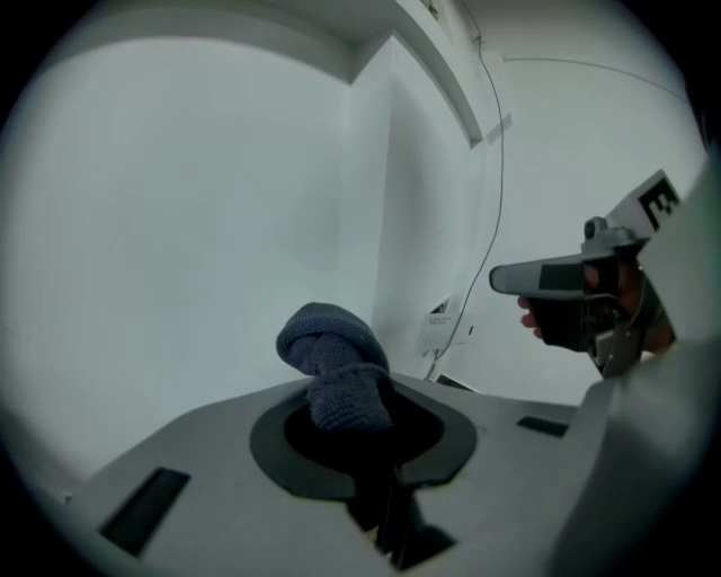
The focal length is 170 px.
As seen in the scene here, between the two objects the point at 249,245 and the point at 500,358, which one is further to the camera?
the point at 500,358

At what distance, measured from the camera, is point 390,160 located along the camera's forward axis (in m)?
0.260

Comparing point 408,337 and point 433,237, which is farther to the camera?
point 408,337

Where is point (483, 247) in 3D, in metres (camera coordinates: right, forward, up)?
(0.629, 0.747, 0.212)

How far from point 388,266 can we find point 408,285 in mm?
124

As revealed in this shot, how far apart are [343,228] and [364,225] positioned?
0.061 m

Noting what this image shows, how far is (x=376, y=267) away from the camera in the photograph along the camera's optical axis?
0.321 m

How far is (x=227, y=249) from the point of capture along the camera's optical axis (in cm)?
21.6

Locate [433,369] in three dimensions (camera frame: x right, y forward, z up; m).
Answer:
(0.359, 0.761, -0.400)

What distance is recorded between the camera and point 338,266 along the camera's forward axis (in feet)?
1.260

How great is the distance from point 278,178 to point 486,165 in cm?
97.4

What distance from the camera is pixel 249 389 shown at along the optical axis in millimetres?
293

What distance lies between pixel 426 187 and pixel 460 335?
0.669 m

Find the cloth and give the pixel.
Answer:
[336, 373]

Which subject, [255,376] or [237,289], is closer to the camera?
[237,289]

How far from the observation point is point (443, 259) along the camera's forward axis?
59.3 cm

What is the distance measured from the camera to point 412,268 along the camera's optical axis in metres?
0.434

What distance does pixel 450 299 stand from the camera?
33.68 inches
